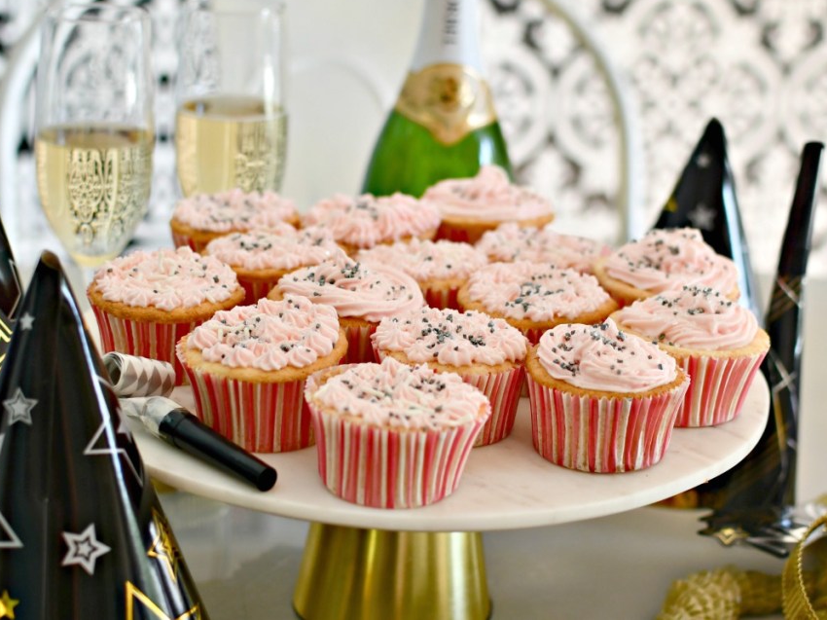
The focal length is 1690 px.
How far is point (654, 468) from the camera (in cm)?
68.7
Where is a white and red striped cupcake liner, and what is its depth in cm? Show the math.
Location: (389, 461)
Edge pixels: (317, 457), (463, 465)
Size in pixels = √((463 − 317)² + (465 − 457)²) = 146 px
Real size ≈ 5.6 cm
Depth = focal length × real size ÷ size in pixels = 1690 × 5.6 ÷ 146 = 64.8 cm
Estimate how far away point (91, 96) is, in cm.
90.4
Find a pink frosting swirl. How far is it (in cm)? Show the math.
Location: (400, 396)
Edge pixels: (306, 387), (487, 404)
Size in pixels = √((487 − 306)² + (404 − 387)²) = 182 px
Real size ≈ 7.2 cm
Depth = focal length × real size ÷ size in pixels = 1690 × 7.2 ÷ 182 = 66.9 cm
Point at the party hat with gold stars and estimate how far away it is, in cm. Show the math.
Location: (713, 206)
Edge pixels: (697, 143), (753, 312)
Size in pixels = √((753 − 697)² + (312 − 143)²) = 178 px
Real size ≈ 9.1 cm
Depth = focal length × real size ÷ size in pixels = 1690 × 9.1 ÷ 178 = 86.4 cm
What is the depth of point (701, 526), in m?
0.79
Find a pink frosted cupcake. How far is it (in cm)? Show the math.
Location: (393, 433)
Edge pixels: (313, 426), (475, 437)
Size in pixels = √((475 − 313)² + (437 − 426)²) = 162 px
Real size ≈ 6.3 cm
Depth = focal length × real size ÷ size in pixels = 1690 × 6.3 ÷ 162 = 65.7 cm
